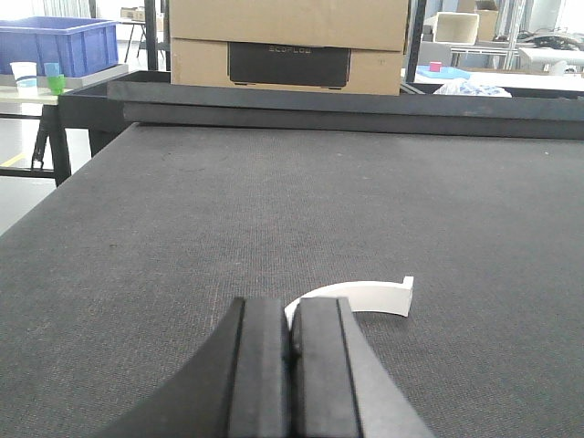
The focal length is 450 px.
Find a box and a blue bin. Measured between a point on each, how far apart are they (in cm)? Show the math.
Box: pixel (287, 22), depth: about 85.5 cm
Blue bin: pixel (59, 44), depth: about 134.6 cm
Difference in the image plane: about 68.1 cm
Depth difference = 134.6 - 85.5 = 49.1 cm
Total distance = sqrt(difference in the image plane^2 + depth difference^2) = sqrt(68.1^2 + 49.1^2) = 84.0 cm
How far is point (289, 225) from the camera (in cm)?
50.7
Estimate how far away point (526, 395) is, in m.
0.293
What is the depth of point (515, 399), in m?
0.290
